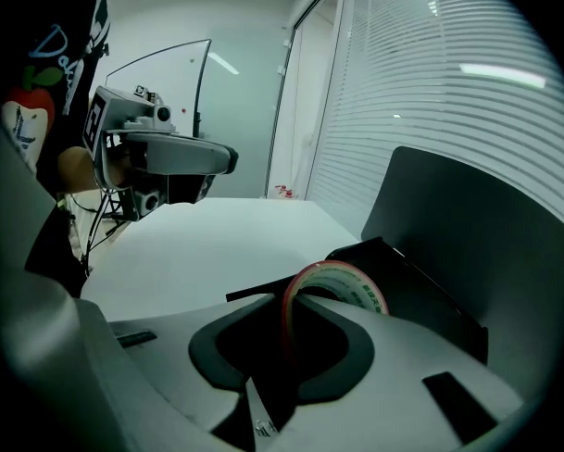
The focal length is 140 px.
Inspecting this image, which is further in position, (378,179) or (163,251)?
(378,179)

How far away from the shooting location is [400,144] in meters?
0.23

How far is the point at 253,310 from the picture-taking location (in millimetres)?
78

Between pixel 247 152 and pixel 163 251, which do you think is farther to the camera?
pixel 247 152

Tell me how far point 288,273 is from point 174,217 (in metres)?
0.33

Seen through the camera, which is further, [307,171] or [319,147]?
[307,171]

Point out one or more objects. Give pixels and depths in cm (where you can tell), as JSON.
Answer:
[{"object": "tape roll", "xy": [335, 285], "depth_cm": 12.6}, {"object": "box", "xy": [454, 256]}]

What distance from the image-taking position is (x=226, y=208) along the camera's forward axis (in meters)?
0.41

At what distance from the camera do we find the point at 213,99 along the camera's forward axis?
0.95 m

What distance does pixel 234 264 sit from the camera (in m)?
0.24

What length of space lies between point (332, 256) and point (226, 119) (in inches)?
59.49

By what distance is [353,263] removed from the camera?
0.17 meters

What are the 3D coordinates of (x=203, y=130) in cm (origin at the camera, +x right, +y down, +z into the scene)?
(-77.0, -92.1, 109.5)

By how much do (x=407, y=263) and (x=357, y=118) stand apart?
1.406ft

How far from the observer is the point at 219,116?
105.7 cm

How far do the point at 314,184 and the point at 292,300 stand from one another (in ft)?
1.84

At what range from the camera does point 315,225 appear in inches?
16.05

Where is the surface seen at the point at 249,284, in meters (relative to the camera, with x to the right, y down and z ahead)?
(-0.050, 0.091, 0.206)
